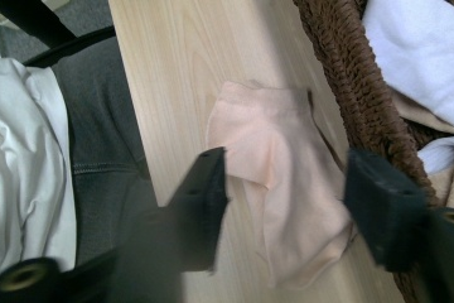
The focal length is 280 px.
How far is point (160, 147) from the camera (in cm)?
24.1
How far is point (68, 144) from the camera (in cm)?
32.0
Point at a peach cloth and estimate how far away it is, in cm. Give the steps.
Position in the image: (261, 123)
Endpoints: (241, 85), (324, 269)
Size in the image = √((324 - 241)² + (269 - 85)²) = 202 px
Real size ≈ 15.0 cm
Depth = focal length × real size / size in the image = 280 × 15.0 / 202 = 20.8 cm
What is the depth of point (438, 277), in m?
0.060
